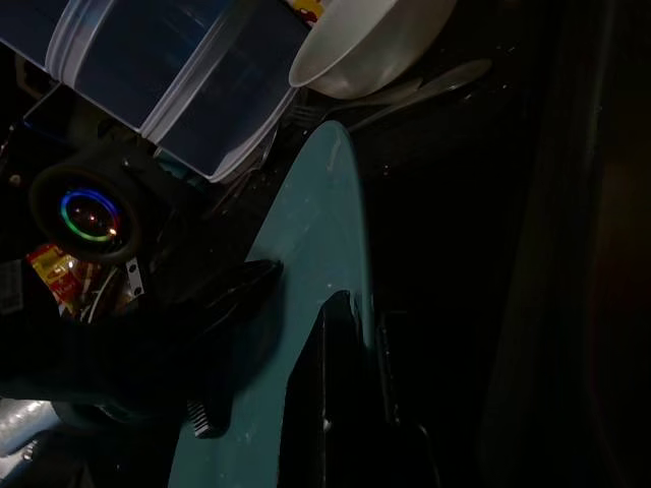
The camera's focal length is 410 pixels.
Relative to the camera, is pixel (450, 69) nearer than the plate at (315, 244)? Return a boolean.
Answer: false
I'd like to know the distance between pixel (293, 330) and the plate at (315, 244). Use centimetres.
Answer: 4.2 centimetres
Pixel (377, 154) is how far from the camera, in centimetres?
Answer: 27.7 centimetres
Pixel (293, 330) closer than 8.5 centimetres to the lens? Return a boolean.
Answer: false
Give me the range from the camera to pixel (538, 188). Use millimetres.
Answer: 176 millimetres
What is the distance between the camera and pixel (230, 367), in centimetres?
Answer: 22.7 centimetres
